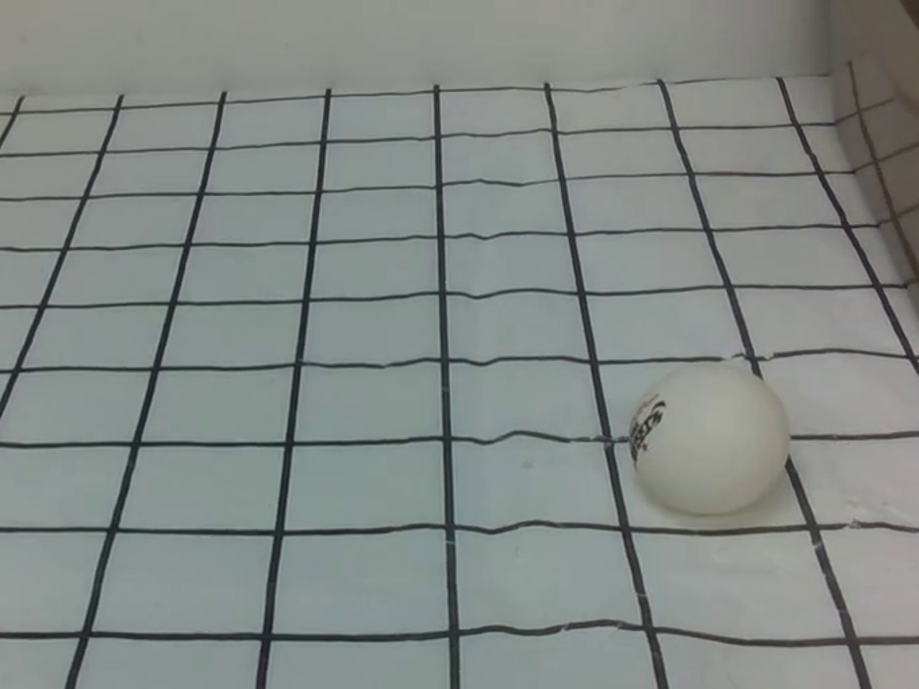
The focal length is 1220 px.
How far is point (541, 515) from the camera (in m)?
0.335
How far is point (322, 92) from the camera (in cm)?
53.3
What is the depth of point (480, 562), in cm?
32.4
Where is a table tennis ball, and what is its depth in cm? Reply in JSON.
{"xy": [707, 434], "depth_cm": 31.3}
